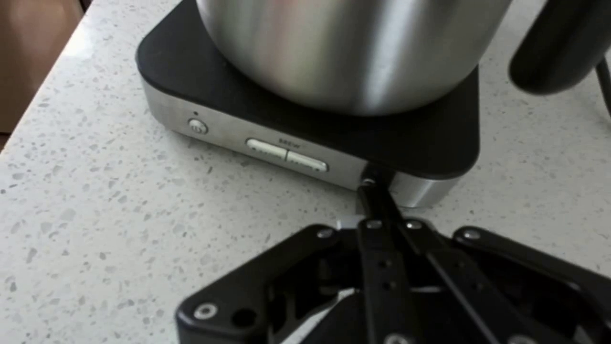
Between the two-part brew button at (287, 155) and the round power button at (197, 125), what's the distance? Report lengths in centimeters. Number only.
4.5
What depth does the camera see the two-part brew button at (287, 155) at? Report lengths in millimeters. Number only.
166
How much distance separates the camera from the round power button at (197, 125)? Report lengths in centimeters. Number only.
16.7
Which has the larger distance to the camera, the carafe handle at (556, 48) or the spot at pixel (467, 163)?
spot at pixel (467, 163)
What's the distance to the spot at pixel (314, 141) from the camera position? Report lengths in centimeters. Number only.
15.6
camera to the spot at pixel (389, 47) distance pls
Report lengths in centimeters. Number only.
13.7
